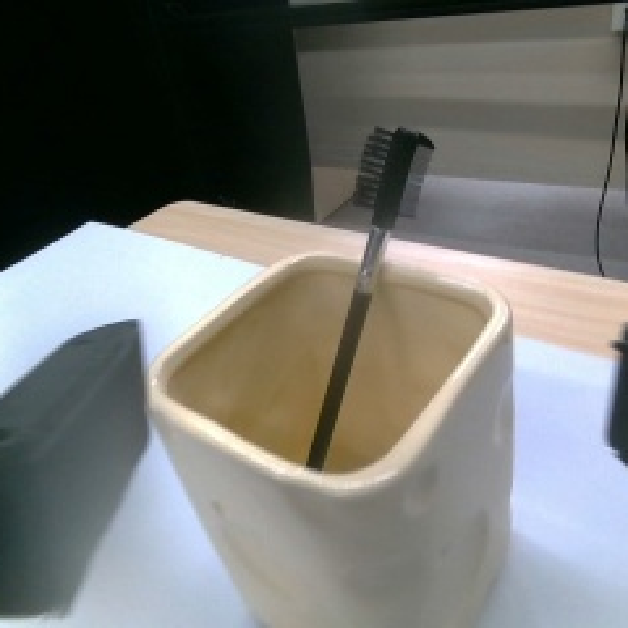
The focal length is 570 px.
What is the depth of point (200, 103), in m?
1.26
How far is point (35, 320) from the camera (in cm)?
41.3
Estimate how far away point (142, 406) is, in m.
0.09
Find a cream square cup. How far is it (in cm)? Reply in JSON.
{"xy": [362, 545], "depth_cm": 12.0}
